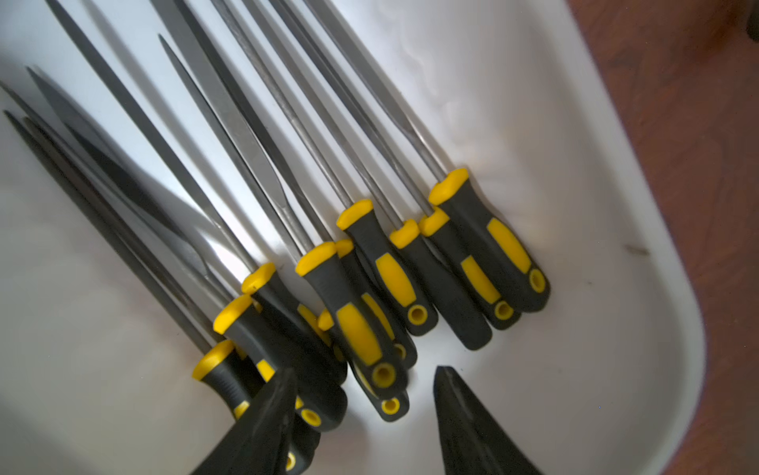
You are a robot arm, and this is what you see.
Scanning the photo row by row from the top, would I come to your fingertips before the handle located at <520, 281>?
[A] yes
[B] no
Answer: [B]
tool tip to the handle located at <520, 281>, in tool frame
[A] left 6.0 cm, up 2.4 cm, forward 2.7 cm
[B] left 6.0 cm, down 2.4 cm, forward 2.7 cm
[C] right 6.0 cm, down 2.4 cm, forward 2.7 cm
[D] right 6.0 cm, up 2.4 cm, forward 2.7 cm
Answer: [D]
